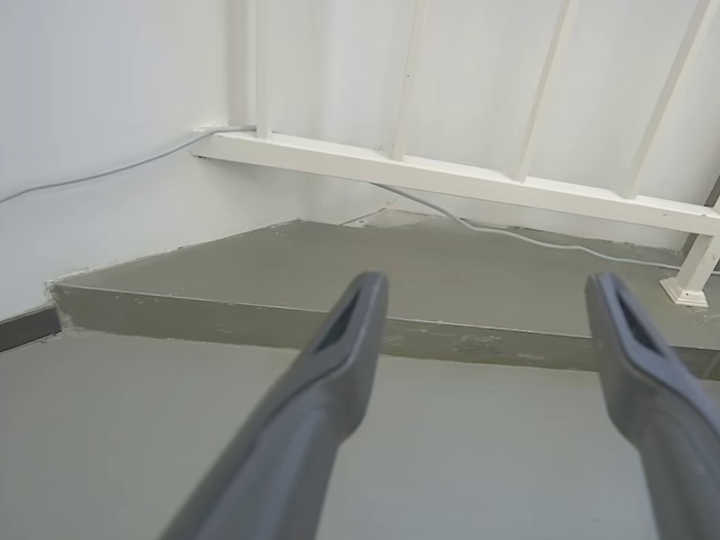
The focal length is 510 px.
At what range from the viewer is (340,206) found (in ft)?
3.146

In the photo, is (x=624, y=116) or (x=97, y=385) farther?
(x=624, y=116)

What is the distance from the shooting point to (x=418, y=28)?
637 millimetres

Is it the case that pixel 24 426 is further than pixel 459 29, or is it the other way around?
pixel 459 29

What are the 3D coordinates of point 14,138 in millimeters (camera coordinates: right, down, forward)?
(-367, -143, 609)

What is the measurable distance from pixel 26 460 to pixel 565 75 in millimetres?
965

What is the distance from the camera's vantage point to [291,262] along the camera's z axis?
0.832 m

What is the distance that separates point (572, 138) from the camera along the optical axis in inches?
37.25

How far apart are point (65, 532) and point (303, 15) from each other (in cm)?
68.3

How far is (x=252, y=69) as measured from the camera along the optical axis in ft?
2.335

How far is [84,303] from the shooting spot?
29.58 inches

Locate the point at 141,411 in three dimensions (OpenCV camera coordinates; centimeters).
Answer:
(-26.2, 17.2, 67.6)

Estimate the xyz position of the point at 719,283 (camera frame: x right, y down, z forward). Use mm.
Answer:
(732, 30, 909)

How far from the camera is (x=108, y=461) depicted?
2.028ft

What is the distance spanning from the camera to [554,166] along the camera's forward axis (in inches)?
38.65

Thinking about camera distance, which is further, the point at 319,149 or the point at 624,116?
the point at 624,116

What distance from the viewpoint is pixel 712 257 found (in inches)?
31.29

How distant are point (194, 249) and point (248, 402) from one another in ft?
0.878

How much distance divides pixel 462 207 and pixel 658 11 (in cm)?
51.0

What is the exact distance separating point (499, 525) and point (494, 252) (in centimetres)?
49.3

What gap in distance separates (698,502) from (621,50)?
39.26 inches
